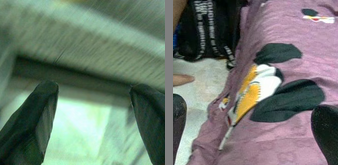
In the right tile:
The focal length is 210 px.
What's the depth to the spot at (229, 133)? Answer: 32.9 centimeters
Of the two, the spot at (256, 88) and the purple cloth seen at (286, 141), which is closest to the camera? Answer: The purple cloth seen at (286, 141)
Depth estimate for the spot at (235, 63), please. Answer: 114.4 centimeters
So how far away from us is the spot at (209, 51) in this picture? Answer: 114.9 centimeters
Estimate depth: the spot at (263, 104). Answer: 29.5 centimeters
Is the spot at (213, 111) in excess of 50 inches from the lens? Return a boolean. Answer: False
